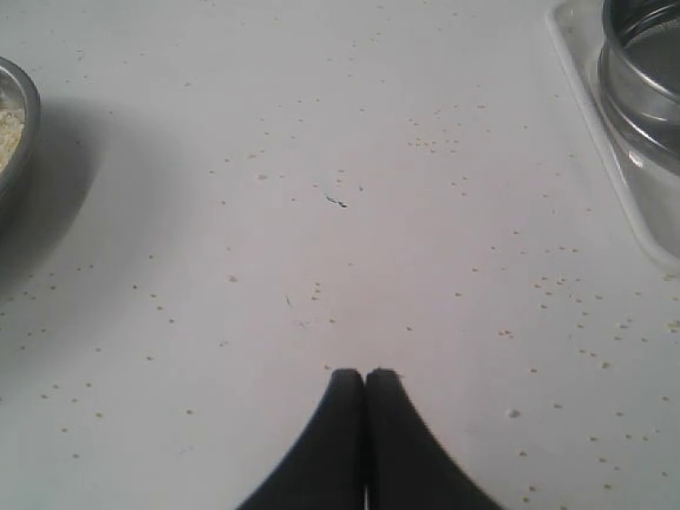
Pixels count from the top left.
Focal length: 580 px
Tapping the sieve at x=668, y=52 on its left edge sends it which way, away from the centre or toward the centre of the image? away from the centre
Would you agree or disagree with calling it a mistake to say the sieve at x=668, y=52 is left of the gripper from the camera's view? agree
